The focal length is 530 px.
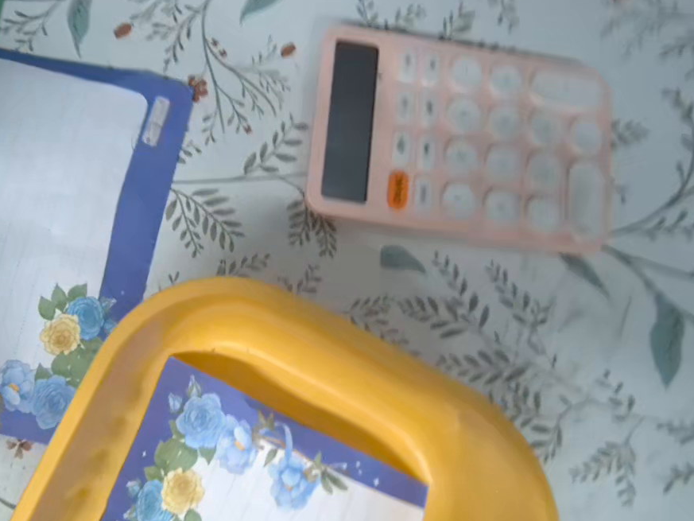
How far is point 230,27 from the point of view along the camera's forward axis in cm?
27.7

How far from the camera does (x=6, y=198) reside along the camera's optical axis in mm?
231

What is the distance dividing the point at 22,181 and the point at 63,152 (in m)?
0.024

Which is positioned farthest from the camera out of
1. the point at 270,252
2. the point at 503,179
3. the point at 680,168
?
the point at 680,168

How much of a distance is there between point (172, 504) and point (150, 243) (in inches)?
4.37

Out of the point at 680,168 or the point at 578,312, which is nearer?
the point at 578,312

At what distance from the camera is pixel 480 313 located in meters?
0.277

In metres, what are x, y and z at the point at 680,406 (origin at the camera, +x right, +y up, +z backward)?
(0.148, -0.064, -0.292)

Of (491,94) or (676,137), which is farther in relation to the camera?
(676,137)

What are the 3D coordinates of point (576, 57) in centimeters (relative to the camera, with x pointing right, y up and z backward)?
(11.2, 9.7, -31.9)

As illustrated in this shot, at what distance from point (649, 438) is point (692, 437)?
0.020 metres

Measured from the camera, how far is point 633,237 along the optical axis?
0.998 feet

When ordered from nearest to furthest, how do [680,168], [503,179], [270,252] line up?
[270,252]
[503,179]
[680,168]

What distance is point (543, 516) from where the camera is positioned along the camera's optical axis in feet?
0.656

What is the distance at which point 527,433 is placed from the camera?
0.272 metres

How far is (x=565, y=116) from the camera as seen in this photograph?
29.7cm

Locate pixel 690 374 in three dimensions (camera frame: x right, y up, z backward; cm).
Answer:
(15.4, -5.1, -29.6)

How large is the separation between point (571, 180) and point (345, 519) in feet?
0.597

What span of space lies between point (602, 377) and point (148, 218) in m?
0.226

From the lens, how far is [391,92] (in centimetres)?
27.5

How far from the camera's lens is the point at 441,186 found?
0.270m
